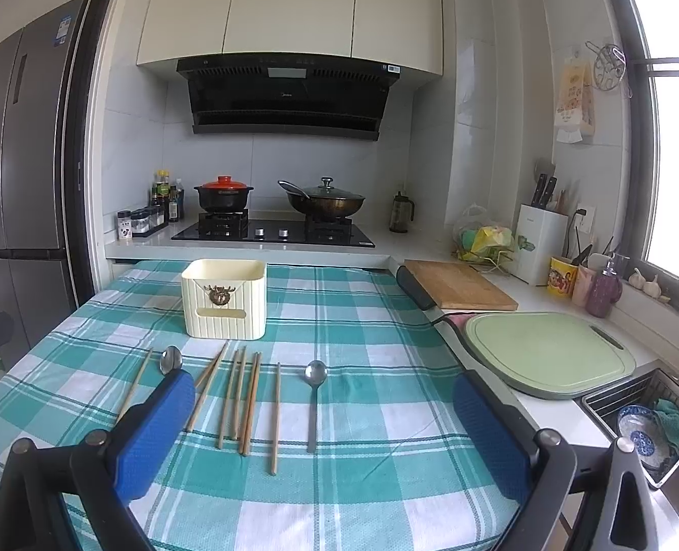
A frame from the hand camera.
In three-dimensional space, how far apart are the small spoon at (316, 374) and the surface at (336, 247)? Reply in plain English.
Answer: A straight line from the small spoon at (316, 374) to the surface at (336, 247) would be 25.4 inches long.
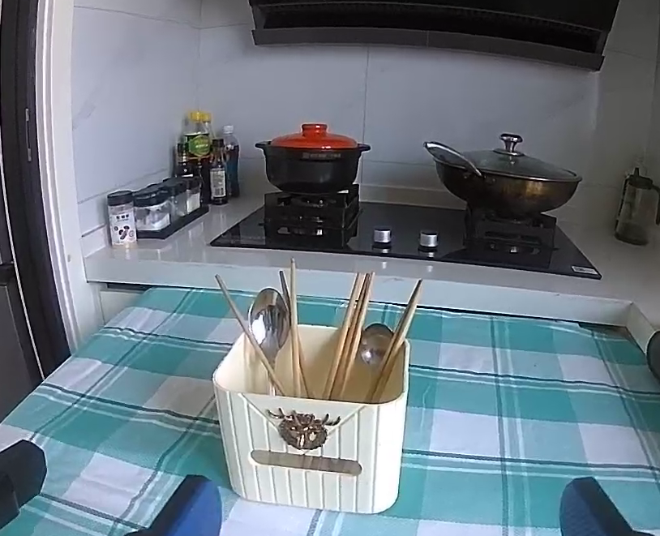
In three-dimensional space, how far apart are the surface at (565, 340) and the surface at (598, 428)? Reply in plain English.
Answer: A straight line from the surface at (565, 340) to the surface at (598, 428) would be 9.0 inches long.
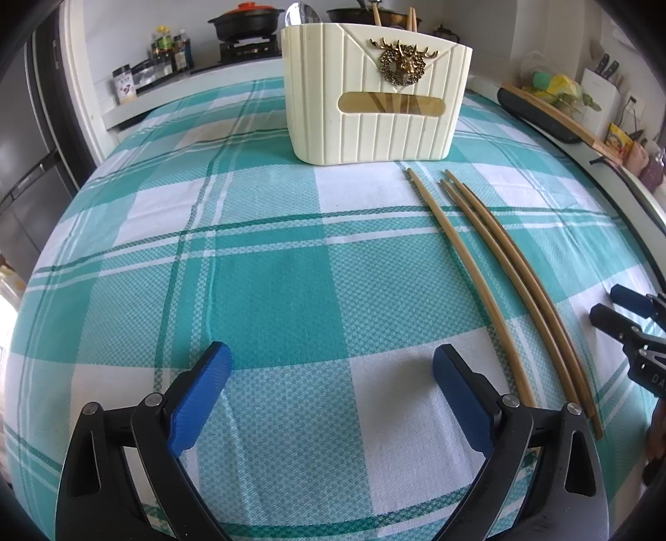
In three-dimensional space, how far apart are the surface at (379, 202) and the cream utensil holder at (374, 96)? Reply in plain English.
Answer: A straight line from the surface at (379, 202) to the cream utensil holder at (374, 96) would be 3.5 inches long.
